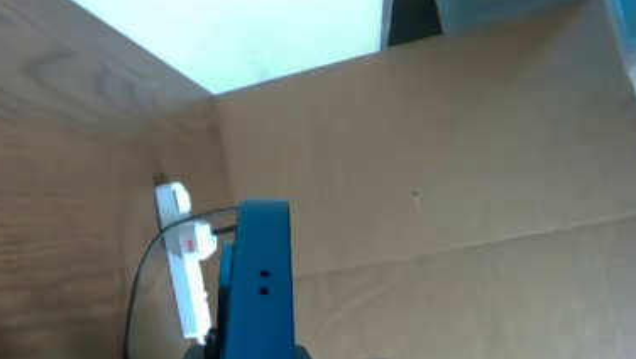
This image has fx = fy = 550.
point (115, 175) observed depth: 61.4 cm
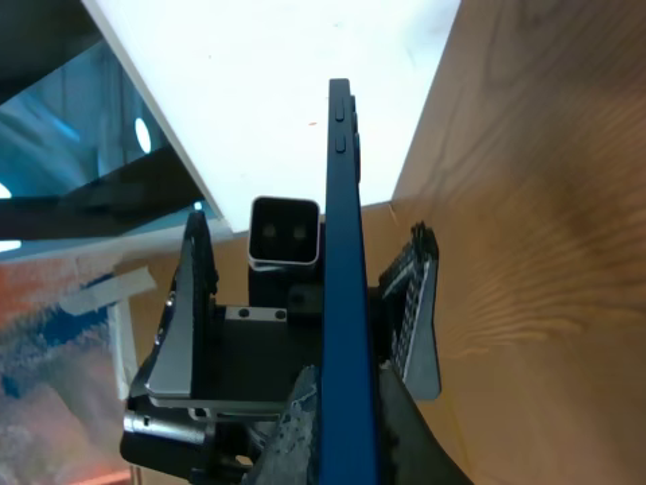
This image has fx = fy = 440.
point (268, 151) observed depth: 66.7 cm
